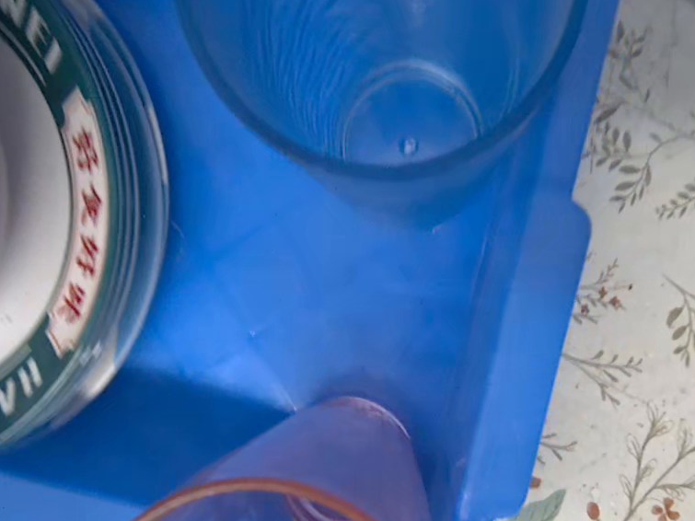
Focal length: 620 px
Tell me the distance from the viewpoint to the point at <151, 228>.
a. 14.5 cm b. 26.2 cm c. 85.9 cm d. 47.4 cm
b
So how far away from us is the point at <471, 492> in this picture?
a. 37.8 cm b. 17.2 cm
b
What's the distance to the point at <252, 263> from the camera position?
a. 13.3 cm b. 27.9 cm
b
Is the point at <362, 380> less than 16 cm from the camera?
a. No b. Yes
a
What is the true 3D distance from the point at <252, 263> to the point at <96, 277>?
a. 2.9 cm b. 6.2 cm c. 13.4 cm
b
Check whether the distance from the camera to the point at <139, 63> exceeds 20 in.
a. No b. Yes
a
